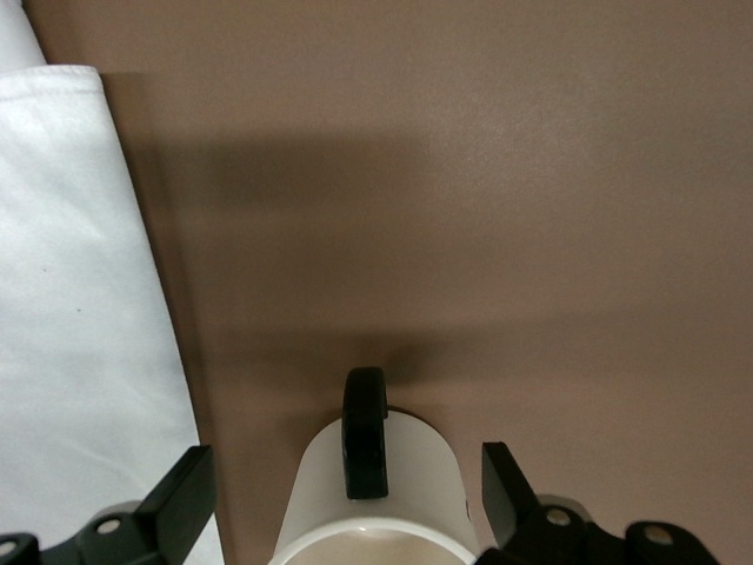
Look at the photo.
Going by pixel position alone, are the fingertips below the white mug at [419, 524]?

No.

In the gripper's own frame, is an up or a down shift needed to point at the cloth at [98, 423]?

Shift down.

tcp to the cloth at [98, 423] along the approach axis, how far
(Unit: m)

Roughly 0.082 meters.

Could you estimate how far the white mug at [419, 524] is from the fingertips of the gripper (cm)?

About 3.7 centimeters from the white mug at [419, 524].

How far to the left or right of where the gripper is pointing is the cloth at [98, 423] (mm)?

Roughly 142 millimeters left for the cloth at [98, 423].

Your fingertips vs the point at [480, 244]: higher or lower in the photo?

The fingertips are lower in the photo.

